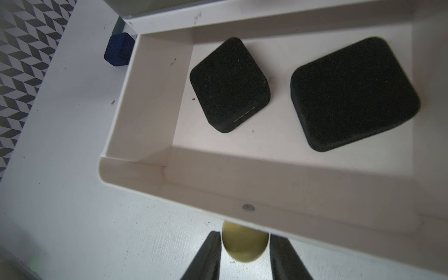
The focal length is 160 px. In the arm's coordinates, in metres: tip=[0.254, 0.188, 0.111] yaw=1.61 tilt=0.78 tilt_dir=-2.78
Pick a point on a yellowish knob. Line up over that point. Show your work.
Yellowish knob: at (243, 249)
Going straight down, the gripper lands at: (243, 236)
Error right in the picture ≈ 0.003 m
Error up in the picture ≈ -0.002 m
Picture right, in the arm's axes = (cos(yaw), sin(yaw)) = (cos(1.61), sin(1.61)) = (-0.039, 0.999)
Picture up, in the arm's axes = (-sin(yaw), cos(yaw)) = (-0.999, -0.039)
Move = error right × picture right + error up × picture up = 0.003 × (-0.039, 0.999) + (-0.002) × (-0.999, -0.039) = (0.002, 0.003) m
Goal = tip + move = (0.254, 0.188) + (0.002, 0.003) = (0.256, 0.191) m
Distance to move = √(0.002² + 0.003²) = 0.004 m
Lined up before moving (within 0.02 m)? 0.004 < 0.02, so yes
